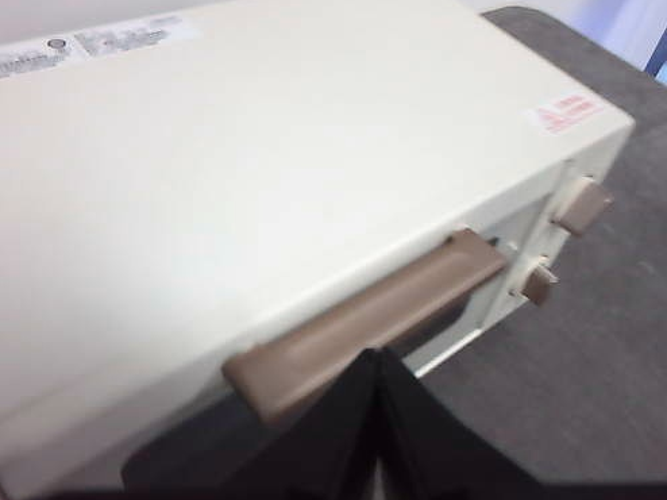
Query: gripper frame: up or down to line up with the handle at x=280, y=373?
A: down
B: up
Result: A
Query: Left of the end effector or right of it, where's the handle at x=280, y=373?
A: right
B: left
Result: B
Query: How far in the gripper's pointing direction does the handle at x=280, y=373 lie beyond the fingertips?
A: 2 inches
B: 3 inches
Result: B
